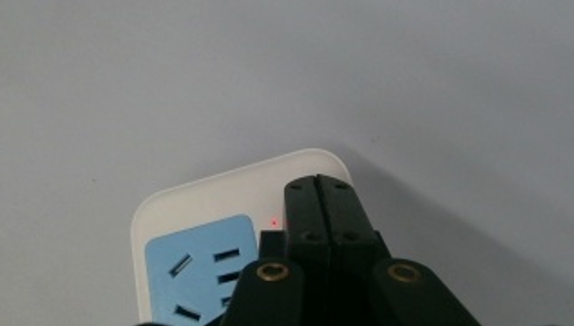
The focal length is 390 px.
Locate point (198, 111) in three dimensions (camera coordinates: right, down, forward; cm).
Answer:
(-3.6, -2.1, 16.0)

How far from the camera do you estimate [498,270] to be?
0.415 feet

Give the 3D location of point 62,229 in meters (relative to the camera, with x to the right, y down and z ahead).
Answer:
(-0.090, 0.027, 0.153)

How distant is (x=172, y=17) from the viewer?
177 mm

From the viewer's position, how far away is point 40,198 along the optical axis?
0.160 m

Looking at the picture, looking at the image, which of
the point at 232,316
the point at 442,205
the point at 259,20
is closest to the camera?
the point at 232,316

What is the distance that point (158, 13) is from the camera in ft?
0.586

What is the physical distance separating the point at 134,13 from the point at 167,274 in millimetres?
128

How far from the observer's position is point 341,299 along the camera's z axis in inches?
2.94

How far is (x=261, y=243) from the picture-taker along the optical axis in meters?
0.089

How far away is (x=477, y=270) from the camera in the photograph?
128 mm

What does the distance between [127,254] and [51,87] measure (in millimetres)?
90

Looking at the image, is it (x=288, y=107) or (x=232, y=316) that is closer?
(x=232, y=316)

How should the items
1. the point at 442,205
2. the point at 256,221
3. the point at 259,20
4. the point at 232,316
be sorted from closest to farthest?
1. the point at 232,316
2. the point at 256,221
3. the point at 442,205
4. the point at 259,20

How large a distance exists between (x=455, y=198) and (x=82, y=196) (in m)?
0.142

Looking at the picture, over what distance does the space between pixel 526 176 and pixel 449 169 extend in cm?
2.4

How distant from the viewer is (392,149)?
14.4cm

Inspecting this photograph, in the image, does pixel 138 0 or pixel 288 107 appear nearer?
pixel 288 107

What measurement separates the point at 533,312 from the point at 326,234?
0.088 meters

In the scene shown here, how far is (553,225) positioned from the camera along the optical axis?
0.128m

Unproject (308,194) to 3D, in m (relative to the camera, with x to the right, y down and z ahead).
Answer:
(0.005, 0.007, 0.092)

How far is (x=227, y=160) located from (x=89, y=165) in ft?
0.197

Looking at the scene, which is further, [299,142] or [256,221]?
[299,142]
